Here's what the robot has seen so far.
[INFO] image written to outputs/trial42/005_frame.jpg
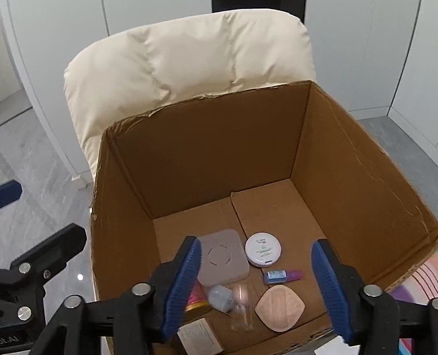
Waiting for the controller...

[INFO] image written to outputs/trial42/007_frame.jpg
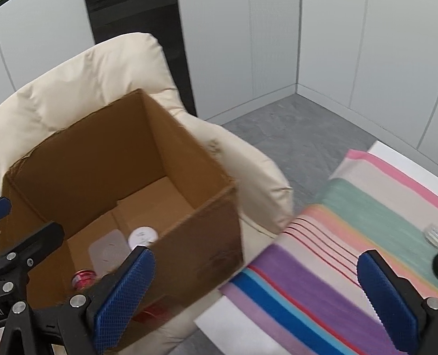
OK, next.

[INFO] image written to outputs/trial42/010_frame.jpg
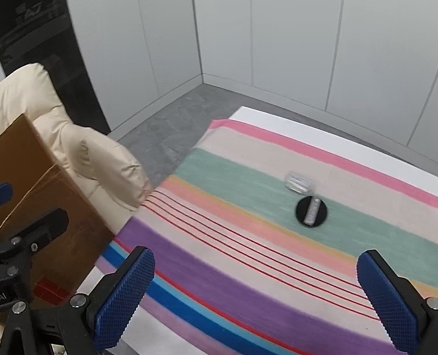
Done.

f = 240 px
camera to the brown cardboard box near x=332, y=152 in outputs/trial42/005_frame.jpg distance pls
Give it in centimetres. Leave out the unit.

31.3

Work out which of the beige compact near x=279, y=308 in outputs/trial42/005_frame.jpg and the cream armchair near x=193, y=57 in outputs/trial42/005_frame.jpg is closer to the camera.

beige compact

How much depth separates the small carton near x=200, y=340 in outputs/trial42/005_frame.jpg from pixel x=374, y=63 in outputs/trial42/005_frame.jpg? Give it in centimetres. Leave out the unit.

73.3

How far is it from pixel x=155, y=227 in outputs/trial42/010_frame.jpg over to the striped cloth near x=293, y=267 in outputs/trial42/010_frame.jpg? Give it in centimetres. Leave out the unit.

22.4

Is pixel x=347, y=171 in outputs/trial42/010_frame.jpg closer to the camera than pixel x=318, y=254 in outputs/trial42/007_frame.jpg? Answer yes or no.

no

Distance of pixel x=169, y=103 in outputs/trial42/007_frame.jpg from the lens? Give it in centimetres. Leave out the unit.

53.7

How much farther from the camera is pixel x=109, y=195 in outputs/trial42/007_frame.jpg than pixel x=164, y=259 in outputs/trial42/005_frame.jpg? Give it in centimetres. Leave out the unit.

8.3

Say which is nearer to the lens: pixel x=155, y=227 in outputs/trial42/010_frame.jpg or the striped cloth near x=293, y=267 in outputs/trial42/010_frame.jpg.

striped cloth near x=293, y=267 in outputs/trial42/010_frame.jpg

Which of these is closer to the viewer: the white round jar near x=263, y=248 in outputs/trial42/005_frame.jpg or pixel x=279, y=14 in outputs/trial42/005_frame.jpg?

white round jar near x=263, y=248 in outputs/trial42/005_frame.jpg

